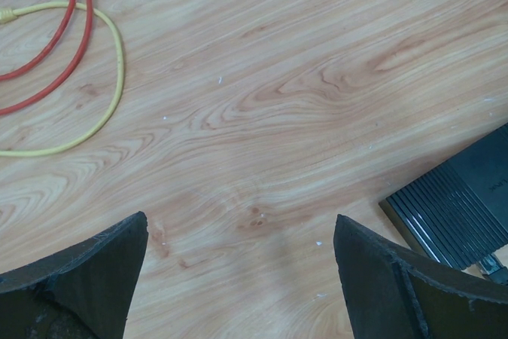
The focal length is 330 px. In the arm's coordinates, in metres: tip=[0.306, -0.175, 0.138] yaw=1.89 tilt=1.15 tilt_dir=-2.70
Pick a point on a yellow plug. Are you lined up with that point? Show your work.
Yellow plug: pixel (0, 19)
Where the gripper would land if lowered vertically: (277, 241)
Gap right in the picture ≈ -0.322 m
Gap up in the picture ≈ 0.259 m
Picture right, in the arm's axes = (cos(yaw), sin(yaw)) = (cos(1.89), sin(1.89)) = (-0.314, 0.949)
Picture up, in the arm's axes = (-sin(yaw), cos(yaw)) = (-0.949, -0.314)
Move = gap right · picture right + gap up · picture up = -0.322 · (-0.314, 0.949) + 0.259 · (-0.949, -0.314) = (-0.145, -0.387) m
Target = tip + move = (0.306, -0.175) + (-0.145, -0.387) = (0.161, -0.562) m
Length of the move = √((-0.145)² + (-0.387)²) = 0.413 m
Lined up (within 0.02 m)? 0.413 ≥ 0.02, so no
